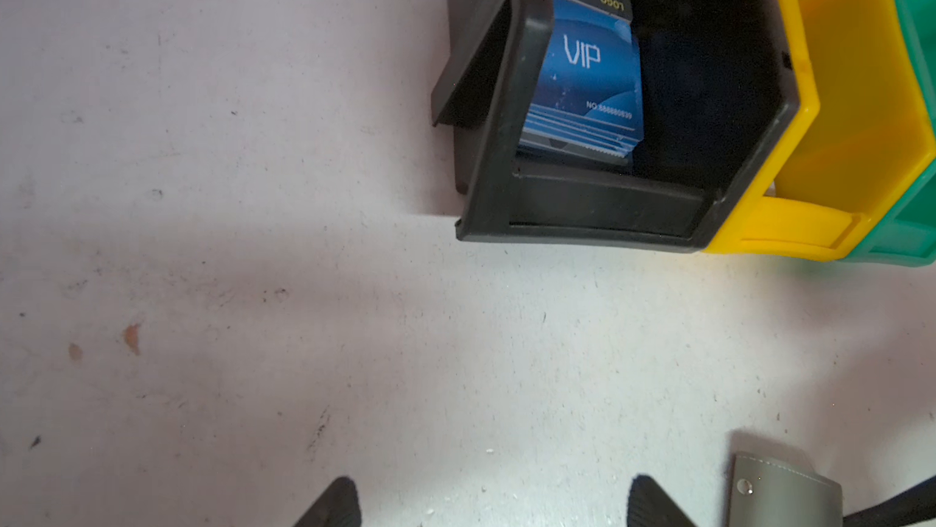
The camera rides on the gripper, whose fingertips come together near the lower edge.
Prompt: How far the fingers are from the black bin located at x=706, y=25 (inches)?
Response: 8.1 inches

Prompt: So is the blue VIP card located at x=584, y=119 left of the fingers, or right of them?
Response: Right

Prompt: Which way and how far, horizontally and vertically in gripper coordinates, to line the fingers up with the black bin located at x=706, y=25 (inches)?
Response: 4.0 inches to the right / 3.8 inches up

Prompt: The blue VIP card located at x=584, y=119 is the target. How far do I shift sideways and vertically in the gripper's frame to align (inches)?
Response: 1.8 inches to the right / 2.4 inches up

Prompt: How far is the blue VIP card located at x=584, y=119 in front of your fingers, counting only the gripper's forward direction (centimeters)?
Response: 13.5 centimeters

